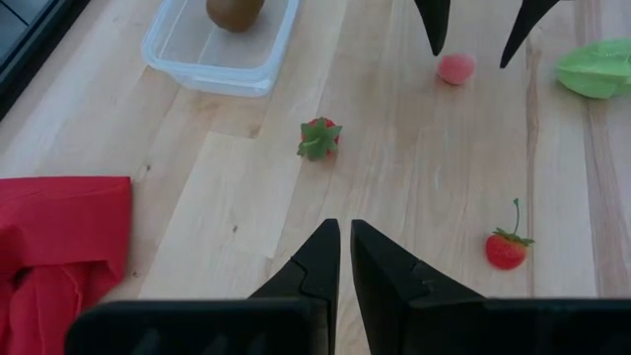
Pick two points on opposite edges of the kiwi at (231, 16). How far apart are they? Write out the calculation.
Actual size: about 4.6 cm
Opposite edges: (209, 16), (256, 16)
Size in pixels = 256 - 209 = 47 px
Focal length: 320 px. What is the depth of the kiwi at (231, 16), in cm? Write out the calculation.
Depth = focal length * actual size / size in pixels = 320 * 4.6 / 47 = 31.3 cm
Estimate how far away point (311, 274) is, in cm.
6.7
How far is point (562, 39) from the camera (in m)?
0.32
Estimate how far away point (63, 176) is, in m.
0.28
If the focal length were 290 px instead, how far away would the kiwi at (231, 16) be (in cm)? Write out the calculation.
Depth = focal length * actual size / size in pixels = 290 * 4.6 / 47 = 28.4 cm
